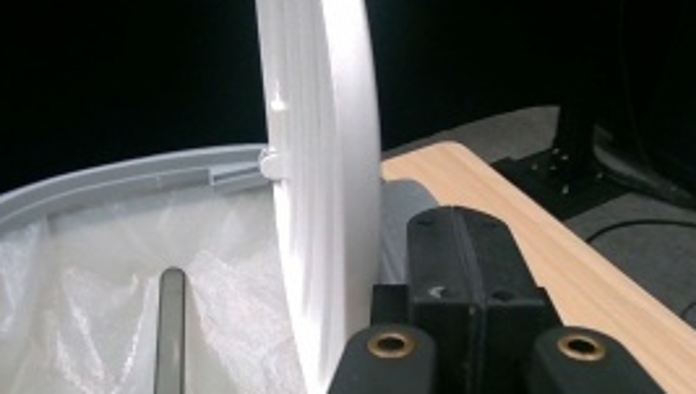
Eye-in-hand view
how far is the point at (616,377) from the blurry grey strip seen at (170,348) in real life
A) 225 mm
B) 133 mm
A
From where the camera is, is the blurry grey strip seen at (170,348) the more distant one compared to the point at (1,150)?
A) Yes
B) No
B
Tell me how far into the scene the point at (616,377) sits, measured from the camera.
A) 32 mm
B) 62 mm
B
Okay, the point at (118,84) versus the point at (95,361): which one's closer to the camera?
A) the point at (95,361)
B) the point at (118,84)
A
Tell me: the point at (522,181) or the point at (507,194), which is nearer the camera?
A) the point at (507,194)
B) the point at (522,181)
A
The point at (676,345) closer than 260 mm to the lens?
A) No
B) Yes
A
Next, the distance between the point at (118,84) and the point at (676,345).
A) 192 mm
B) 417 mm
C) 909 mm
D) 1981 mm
C
